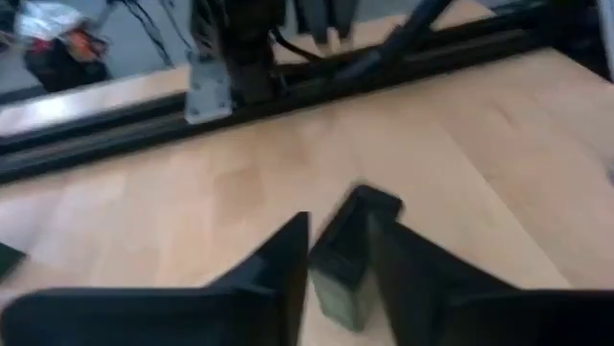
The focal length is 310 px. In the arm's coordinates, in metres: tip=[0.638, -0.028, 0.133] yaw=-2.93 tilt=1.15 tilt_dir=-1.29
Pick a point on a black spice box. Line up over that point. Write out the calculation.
Black spice box: pixel (347, 259)
Going straight down, the gripper lands at: (347, 293)
Gap right in the picture: about 0.001 m
Gap up in the picture: about 0.014 m
Picture right, in the arm's axes = (cos(yaw), sin(yaw)) = (cos(-2.93), sin(-2.93)) = (-0.978, -0.210)
Picture up, in the arm's axes = (-sin(yaw), cos(yaw)) = (0.210, -0.978)
Move = gap right * picture right + gap up * picture up = 0.001 * (-0.978, -0.210) + 0.014 * (0.210, -0.978) = (0.002, -0.014) m
Target = tip + move = (0.638, -0.028) + (0.002, -0.014) = (0.640, -0.042) m
Length of the move = sqrt(0.002^2 + (-0.014)^2) = 0.014 m
Lined up already (within 0.02 m)? 0.014 < 0.02, so yes
